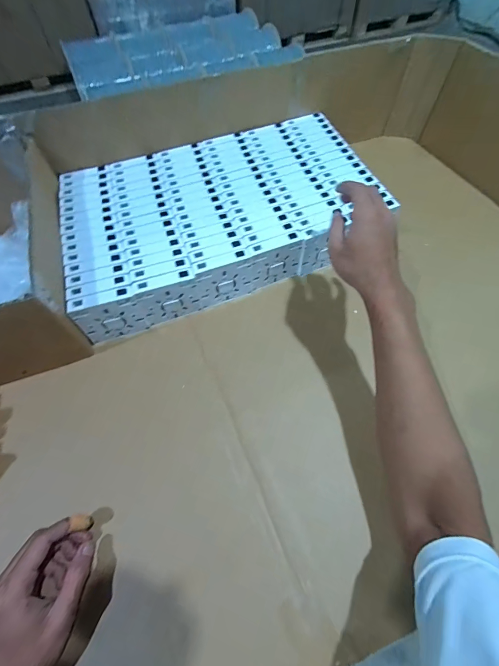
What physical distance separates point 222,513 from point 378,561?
0.179 meters

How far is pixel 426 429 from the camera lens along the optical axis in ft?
0.982

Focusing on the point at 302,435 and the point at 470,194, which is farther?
the point at 470,194

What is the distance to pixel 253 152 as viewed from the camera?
58.3cm

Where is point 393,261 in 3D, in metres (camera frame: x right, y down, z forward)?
(0.157, -0.078, 0.343)

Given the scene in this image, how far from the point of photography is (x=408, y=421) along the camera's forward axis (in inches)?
12.21

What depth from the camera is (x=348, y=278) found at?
14.13 inches

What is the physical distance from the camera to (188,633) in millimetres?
321

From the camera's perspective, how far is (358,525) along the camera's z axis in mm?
354

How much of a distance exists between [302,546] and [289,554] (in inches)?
0.65

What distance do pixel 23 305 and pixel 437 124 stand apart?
2.819 ft

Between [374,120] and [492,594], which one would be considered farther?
[374,120]

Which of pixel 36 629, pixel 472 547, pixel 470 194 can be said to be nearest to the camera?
pixel 472 547

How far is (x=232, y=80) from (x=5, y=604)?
29.57 inches

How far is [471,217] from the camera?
664mm

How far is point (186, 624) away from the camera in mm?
325

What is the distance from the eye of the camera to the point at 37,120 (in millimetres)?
480

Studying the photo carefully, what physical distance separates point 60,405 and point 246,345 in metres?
0.272

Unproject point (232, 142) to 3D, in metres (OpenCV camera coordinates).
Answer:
(-0.033, -0.365, 0.601)

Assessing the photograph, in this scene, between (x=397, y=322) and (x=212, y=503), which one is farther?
(x=212, y=503)

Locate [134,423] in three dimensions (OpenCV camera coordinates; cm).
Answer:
(-16.7, 13.1, 45.7)

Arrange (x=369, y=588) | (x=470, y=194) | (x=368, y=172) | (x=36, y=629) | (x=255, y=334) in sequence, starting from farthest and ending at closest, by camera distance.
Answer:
(x=470, y=194) > (x=368, y=172) > (x=255, y=334) > (x=369, y=588) > (x=36, y=629)

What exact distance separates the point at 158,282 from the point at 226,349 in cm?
13.9
